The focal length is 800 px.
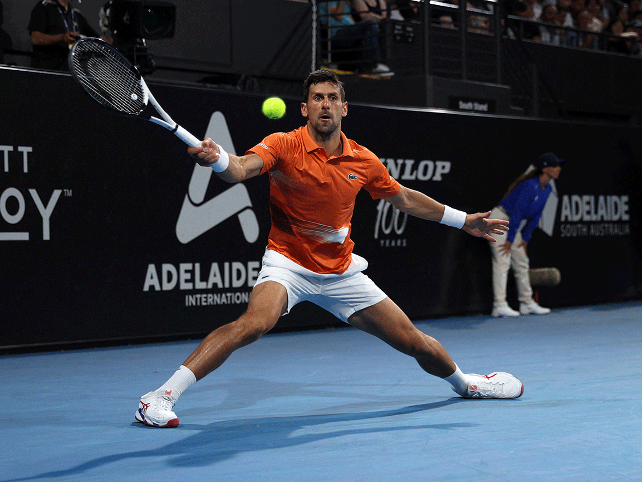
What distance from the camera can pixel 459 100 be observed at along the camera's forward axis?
10856mm

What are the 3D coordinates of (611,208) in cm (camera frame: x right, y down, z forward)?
(394, -45, 1083)

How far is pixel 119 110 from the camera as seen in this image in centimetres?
373

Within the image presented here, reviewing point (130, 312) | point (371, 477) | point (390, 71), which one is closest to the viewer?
point (371, 477)

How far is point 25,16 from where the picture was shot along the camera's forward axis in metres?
8.44

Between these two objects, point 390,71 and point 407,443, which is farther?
point 390,71

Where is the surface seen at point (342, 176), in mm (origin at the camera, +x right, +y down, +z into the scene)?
(119, -352, 4379)

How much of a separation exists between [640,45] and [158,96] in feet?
36.7

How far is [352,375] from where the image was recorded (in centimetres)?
574

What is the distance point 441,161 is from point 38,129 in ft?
14.7

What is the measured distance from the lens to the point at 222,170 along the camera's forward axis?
3645 mm

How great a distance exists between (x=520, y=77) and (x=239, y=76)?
210 inches

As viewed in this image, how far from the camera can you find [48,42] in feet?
25.1

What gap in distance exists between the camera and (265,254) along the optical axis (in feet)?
14.5

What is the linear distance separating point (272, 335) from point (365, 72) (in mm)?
5075

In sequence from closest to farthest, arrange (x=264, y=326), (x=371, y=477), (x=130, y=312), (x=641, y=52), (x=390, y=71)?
(x=371, y=477), (x=264, y=326), (x=130, y=312), (x=390, y=71), (x=641, y=52)

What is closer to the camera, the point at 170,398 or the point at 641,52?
the point at 170,398

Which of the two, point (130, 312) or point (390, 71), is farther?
point (390, 71)

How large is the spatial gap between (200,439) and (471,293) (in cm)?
619

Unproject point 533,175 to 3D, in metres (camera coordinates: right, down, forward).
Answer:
(2.44, -0.75, 9.19)

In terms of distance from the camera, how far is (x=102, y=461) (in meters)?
3.45

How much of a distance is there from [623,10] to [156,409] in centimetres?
1410

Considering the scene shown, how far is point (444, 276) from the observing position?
364 inches
